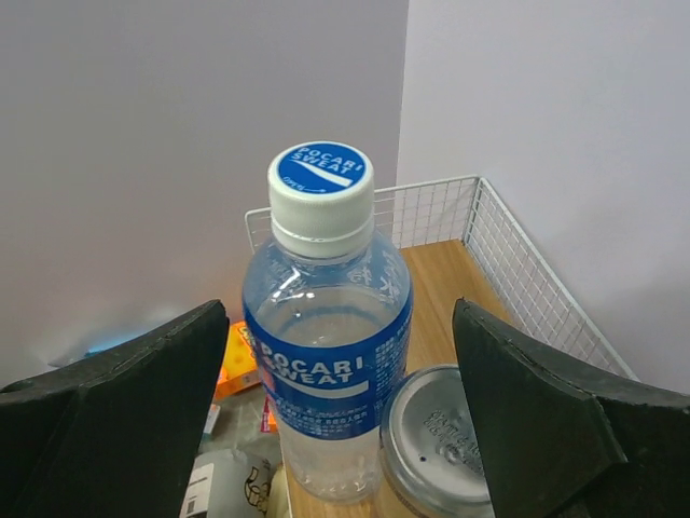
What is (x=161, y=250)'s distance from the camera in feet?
2.028

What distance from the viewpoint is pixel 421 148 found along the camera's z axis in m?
0.478

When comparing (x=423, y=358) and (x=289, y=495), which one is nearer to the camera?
(x=289, y=495)

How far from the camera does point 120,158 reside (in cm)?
50.6

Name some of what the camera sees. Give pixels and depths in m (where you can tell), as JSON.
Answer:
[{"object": "wire rack", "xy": [518, 254]}, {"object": "can", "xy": [442, 433], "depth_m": 0.141}]

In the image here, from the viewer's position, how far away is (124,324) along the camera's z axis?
708mm

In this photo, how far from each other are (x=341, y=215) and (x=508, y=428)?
0.217ft

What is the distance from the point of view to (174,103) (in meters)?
0.467

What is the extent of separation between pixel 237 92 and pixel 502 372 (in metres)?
0.457

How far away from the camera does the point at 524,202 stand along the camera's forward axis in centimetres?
31.5

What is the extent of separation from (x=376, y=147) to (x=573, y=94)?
33.0 centimetres

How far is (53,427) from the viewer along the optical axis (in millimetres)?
65

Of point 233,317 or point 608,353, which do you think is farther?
point 233,317

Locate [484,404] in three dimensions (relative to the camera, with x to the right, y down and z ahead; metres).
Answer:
(0.036, 0.040, 0.115)

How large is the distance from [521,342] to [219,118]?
1.549 ft

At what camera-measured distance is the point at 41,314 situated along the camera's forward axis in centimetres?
65.2

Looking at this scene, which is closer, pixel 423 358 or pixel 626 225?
pixel 626 225

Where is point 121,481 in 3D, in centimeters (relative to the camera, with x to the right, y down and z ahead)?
(-4.6, 4.5, 8.3)
